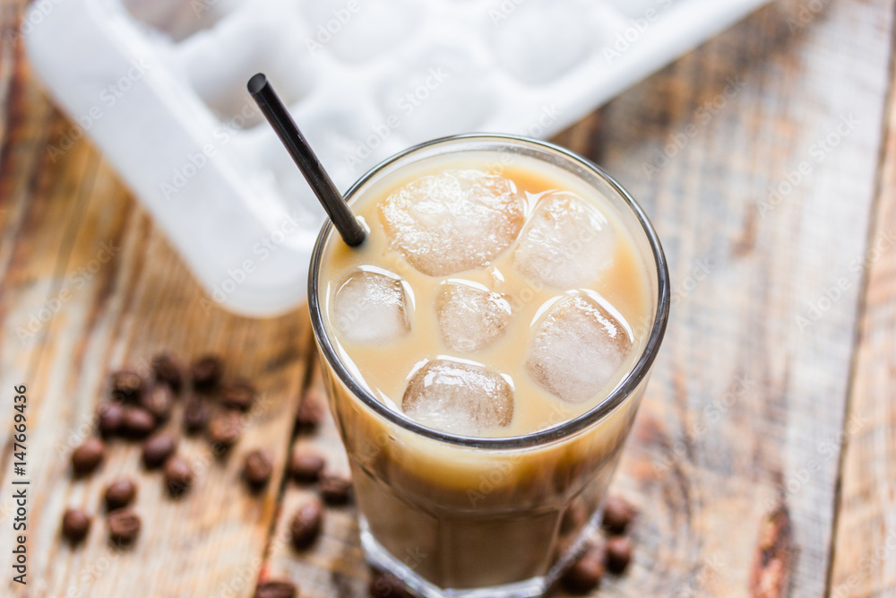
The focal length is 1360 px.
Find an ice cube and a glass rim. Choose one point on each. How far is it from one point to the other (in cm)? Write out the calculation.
Ice cube: at (453, 221), depth ≈ 33.0 cm
Glass rim: at (531, 437), depth ≈ 29.3 cm
Offset in the image plane ≈ 5.1 cm
Depth offset = 33.0 − 29.3 = 3.7 cm
Total distance = √(offset in the image plane² + depth offset²) = √(5.1² + 3.7²) = 6.3 cm
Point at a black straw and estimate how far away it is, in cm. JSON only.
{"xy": [306, 160], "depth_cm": 30.4}
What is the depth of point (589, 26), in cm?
45.3
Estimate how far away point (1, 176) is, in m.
0.440
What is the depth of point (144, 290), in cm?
42.6
